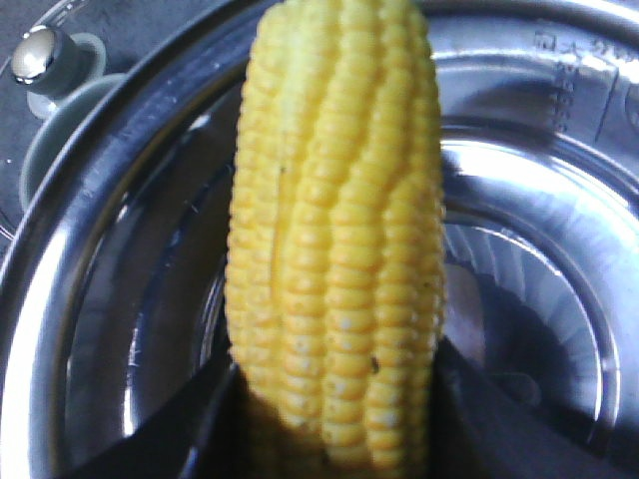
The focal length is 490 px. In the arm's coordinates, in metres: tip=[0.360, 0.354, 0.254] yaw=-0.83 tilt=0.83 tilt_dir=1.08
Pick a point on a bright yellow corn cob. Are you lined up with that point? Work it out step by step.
Bright yellow corn cob: at (335, 276)
Where the gripper would land if lowered vertically: (326, 361)
Error right in the picture ≈ 0.016 m
Error up in the picture ≈ 0.007 m
Picture right, in the arm's axes = (cos(yaw), sin(yaw)) = (cos(-0.83), sin(-0.83)) = (0.675, -0.738)
Picture up, in the arm's axes = (-sin(yaw), cos(yaw)) = (0.738, 0.675)
Move = error right · picture right + error up · picture up = 0.016 · (0.675, -0.738) + 0.007 · (0.738, 0.675) = (0.016, -0.007) m
Target = tip + move = (0.360, 0.354) + (0.016, -0.007) = (0.376, 0.347) m
Distance to move = √(0.016² + (-0.007)²) = 0.017 m
Lined up (within 0.02 m)? 0.017 < 0.02, so yes
